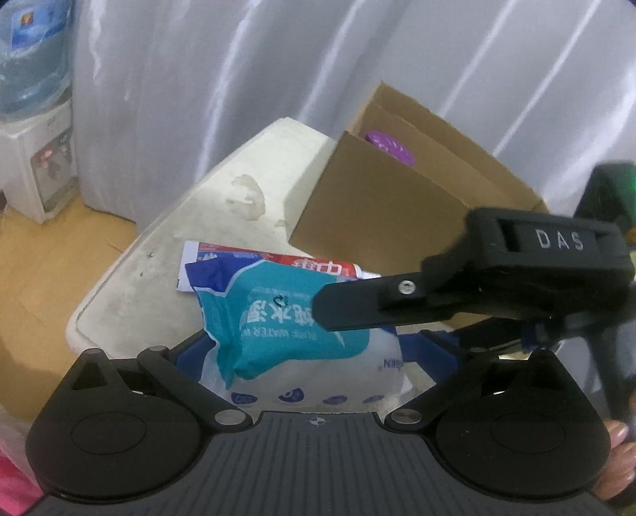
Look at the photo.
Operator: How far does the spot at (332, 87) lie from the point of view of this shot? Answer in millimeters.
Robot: 476 millimeters.
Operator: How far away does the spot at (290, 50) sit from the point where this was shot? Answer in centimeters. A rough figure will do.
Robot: 42 centimeters.
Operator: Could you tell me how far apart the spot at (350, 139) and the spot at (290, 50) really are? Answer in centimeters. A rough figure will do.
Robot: 37 centimeters.
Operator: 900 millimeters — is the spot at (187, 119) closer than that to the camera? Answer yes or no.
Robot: Yes.
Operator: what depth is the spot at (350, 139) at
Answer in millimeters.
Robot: 181 millimeters.
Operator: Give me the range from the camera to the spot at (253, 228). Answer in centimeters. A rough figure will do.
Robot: 25 centimeters.
